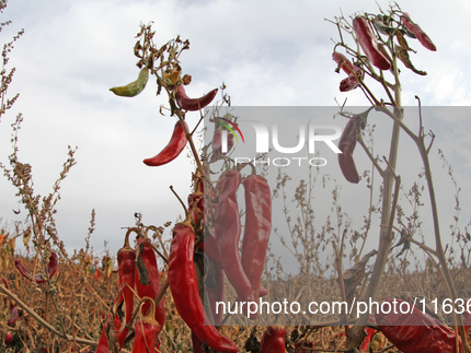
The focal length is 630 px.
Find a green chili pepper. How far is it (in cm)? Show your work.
Position in the image: (133, 85)
Edge pixels: (117, 95), (147, 77)
Size in pixels = √((147 - 117)² + (95 - 77)²) = 35 px
True size ≈ 4.5 cm
Depth = focal length × true size / size in pixels = 630 × 4.5 / 35 = 81.0 cm
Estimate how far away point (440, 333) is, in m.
0.736
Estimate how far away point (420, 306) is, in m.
0.742
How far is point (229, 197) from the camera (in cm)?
84.3
